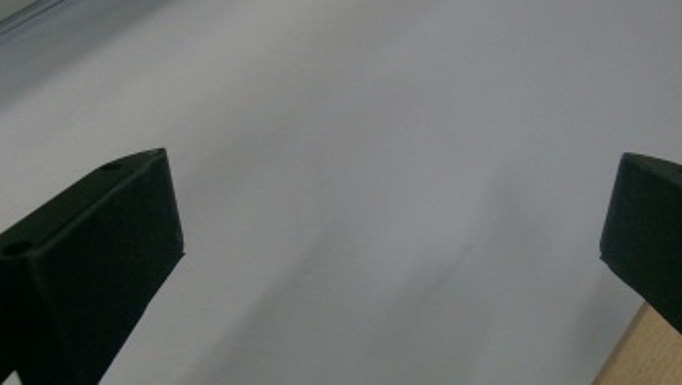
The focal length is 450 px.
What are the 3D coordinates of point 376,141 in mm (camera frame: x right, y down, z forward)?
(12, -18, 153)

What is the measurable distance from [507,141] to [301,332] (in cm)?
9.0

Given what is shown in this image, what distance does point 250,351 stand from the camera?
123 millimetres

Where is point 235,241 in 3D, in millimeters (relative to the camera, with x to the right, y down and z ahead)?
(-32, 15, 139)

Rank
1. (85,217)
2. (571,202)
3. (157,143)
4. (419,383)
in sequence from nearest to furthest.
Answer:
(85,217), (419,383), (571,202), (157,143)

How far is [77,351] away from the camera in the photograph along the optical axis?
6.8 centimetres

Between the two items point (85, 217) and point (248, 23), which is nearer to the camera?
point (85, 217)

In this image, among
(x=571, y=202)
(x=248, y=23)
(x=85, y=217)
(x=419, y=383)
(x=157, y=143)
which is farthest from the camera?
(x=248, y=23)

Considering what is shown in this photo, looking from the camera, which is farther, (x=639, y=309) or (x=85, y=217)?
(x=639, y=309)

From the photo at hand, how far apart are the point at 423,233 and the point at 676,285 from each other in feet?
0.236

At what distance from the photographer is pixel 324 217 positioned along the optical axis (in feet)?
0.461

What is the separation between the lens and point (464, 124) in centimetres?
15.3

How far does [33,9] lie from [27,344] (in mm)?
189

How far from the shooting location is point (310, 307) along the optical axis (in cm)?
12.7

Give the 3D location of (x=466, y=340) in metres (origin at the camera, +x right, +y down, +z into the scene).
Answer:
(0.034, 0.039, 0.119)

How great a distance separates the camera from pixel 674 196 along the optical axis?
65mm

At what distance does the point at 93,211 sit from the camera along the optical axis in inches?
2.83

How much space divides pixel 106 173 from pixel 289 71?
0.333 feet

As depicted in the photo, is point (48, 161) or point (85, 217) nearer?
point (85, 217)

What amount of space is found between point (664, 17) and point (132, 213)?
0.666ft

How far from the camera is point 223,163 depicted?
15.4cm

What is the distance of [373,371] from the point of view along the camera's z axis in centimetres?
11.7

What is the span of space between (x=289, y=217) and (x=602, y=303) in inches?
3.67
